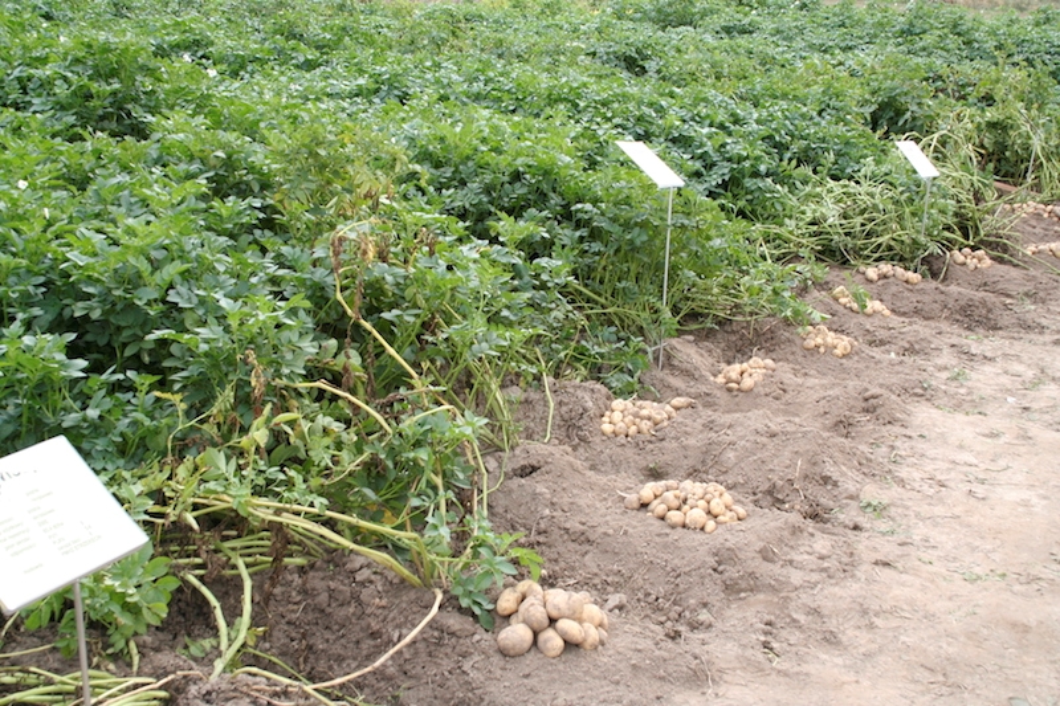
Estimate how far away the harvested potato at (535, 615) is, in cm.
269.1
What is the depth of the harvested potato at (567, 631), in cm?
266.2
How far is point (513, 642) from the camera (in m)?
2.645
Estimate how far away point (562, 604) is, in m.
2.721
